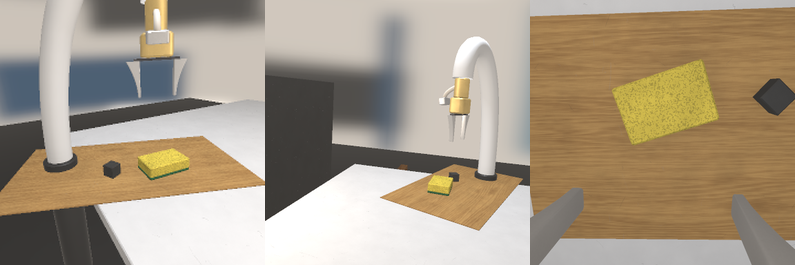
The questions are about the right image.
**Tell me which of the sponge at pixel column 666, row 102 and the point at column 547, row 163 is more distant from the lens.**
point at column 547, row 163

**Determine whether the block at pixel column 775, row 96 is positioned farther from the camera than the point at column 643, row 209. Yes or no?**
No

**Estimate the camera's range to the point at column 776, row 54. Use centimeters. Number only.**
26.5

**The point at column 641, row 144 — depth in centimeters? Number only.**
30.5

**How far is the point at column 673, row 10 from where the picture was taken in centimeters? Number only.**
26.8

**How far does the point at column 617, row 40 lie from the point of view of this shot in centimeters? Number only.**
28.0

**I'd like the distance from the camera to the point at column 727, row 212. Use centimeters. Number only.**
31.4

